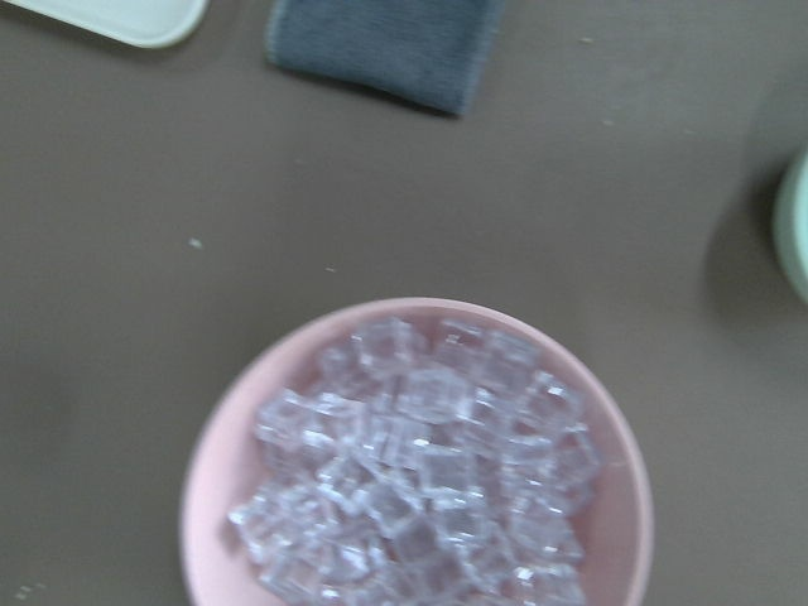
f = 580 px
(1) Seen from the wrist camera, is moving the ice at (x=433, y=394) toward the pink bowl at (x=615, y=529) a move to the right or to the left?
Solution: right
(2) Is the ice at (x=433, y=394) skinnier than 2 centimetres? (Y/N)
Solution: N.
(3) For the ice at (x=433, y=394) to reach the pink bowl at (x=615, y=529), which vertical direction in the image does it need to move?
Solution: down
